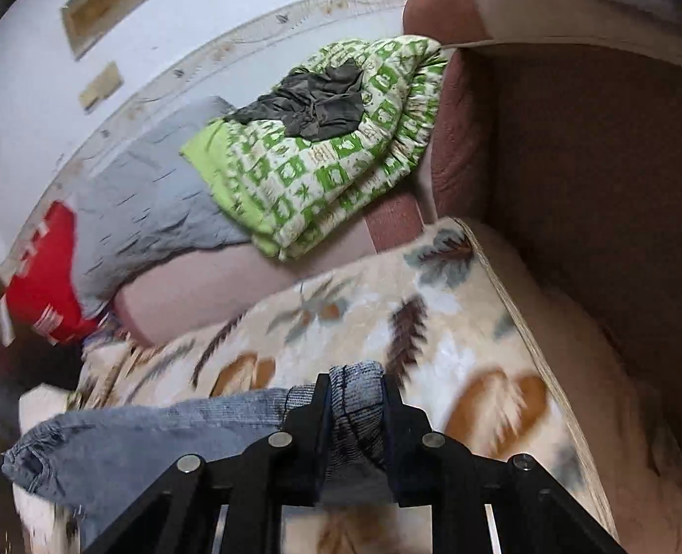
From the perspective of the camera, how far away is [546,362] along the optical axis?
0.901 ft

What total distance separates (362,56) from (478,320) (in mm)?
459

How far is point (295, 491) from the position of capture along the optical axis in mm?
60

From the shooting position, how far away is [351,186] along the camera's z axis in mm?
484

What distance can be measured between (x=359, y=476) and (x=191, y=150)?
637 millimetres

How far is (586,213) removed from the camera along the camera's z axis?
272mm

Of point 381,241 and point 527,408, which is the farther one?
point 381,241

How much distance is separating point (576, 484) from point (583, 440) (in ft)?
0.152

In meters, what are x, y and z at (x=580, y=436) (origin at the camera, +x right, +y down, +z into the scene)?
(0.235, 0.151, 0.194)

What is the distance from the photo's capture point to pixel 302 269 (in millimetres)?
585

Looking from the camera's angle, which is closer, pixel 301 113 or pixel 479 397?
pixel 479 397

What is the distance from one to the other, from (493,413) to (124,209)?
772 millimetres

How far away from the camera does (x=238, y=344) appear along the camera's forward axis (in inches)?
20.54

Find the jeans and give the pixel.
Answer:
(151, 442)

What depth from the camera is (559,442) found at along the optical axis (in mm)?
201

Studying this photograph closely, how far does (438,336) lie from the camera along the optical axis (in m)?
0.370

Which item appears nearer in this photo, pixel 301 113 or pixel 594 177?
pixel 594 177

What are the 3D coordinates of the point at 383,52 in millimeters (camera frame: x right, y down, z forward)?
(65, -373, 392)
